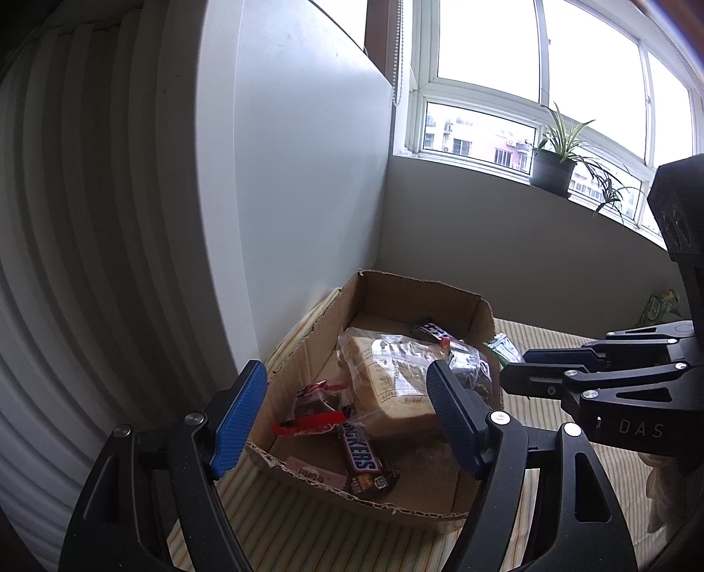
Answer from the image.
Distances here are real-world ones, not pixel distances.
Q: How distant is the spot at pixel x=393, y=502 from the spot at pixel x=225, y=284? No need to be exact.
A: 8 inches
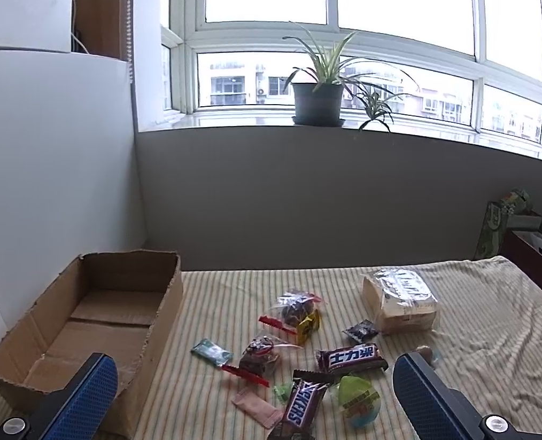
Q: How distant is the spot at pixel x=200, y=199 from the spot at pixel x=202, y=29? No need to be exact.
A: 39 inches
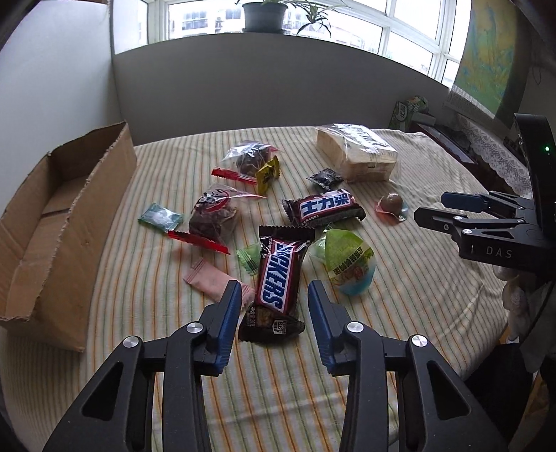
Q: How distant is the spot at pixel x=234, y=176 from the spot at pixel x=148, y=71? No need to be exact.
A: 24 inches
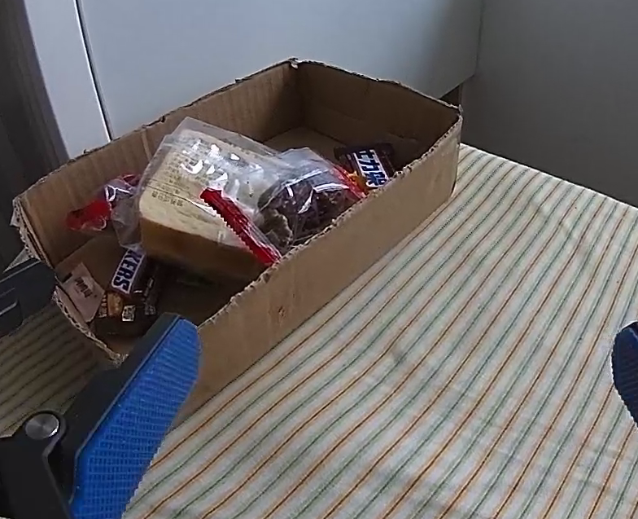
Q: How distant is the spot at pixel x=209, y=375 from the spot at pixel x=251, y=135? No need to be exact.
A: 9 inches
